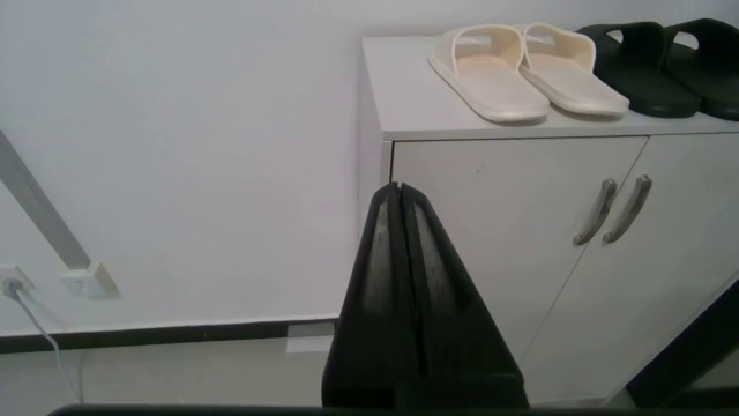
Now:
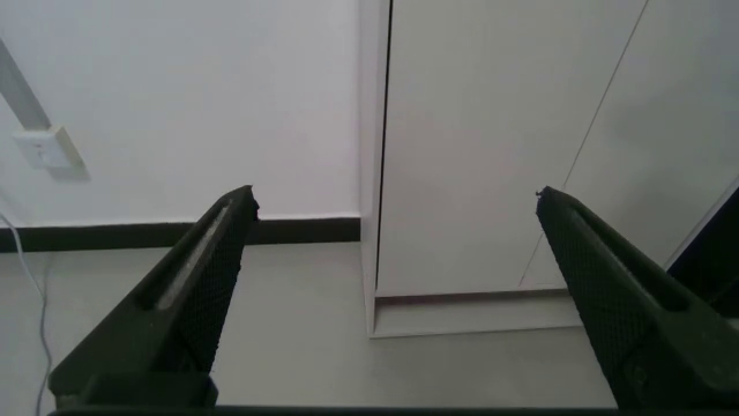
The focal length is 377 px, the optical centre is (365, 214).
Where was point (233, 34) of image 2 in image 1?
[250, 200]
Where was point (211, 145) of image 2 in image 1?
[229, 272]
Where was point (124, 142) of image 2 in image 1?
[152, 273]
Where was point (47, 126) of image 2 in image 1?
[87, 265]
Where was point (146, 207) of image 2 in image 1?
[169, 314]
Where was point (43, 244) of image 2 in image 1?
[78, 344]
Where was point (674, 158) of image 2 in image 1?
[610, 334]
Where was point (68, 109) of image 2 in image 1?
[106, 252]
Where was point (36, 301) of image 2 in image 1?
[76, 400]
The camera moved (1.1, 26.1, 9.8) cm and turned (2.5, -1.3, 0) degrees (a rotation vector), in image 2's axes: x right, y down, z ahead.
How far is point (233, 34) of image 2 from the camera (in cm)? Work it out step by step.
Same point in image 1: (250, 200)
Lens distortion: small
With the camera's turn undone = (250, 200) rotated by (-2.5, 1.3, 0) degrees = (259, 216)
Disparity in y = 216 - 34 = 182 px
Pixels from centre = 216 - 214 = 2 px
Depth = (focal length * move down - pixels from centre * move ahead) / disparity = (377 * 26.1 - 2 * 9.8) / 182 = (9839.7 - 19.6) / 182 = 9820.1 / 182 = 54.0 cm
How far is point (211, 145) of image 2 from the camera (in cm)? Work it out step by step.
Same point in image 1: (229, 272)
Lens distortion: small
With the camera's turn undone = (229, 272) rotated by (-2.5, 1.3, 0) degrees = (238, 288)
Disparity in y = 288 - 145 = 143 px
Pixels from centre = 288 - 214 = 74 px
Depth = (focal length * move down - pixels from centre * move ahead) / disparity = (377 * 26.1 - 74 * 9.8) / 143 = (9839.7 - 725.2) / 143 = 9114.5 / 143 = 63.7 cm
